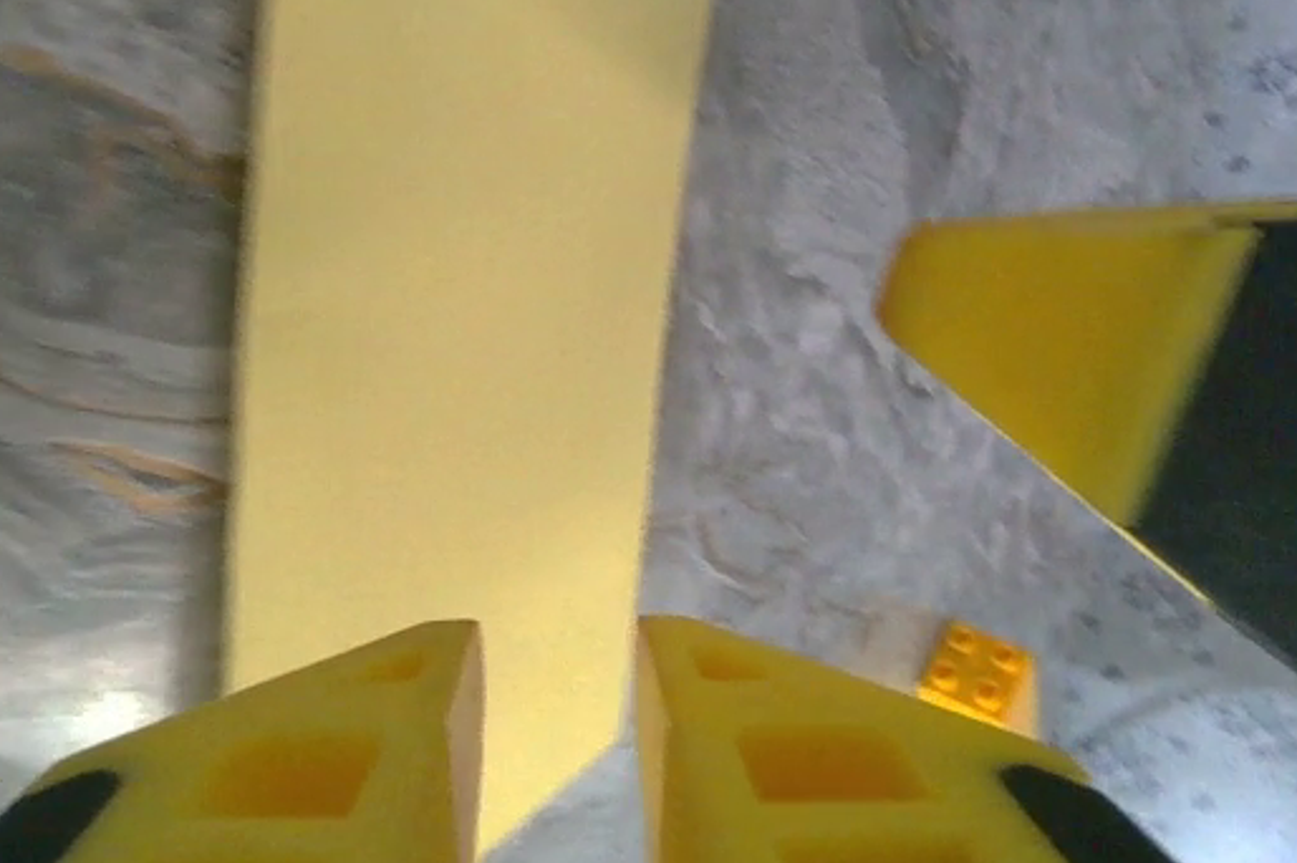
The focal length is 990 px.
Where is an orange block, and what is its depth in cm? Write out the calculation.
Position in the image: (975, 672)
Opposite edges: (926, 657), (1039, 694)
Apparent size = sqrt((1039 - 926)^2 + (694 - 657)^2) = 119 px
Real size ≈ 4.5 cm
Distance from the camera = focal length * real size / apparent size = 990 * 4.5 / 119 = 37.4 cm
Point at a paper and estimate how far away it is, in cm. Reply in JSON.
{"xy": [480, 198], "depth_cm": 15.2}
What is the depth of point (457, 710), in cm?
7.4
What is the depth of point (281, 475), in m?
0.135
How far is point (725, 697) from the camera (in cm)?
7.2
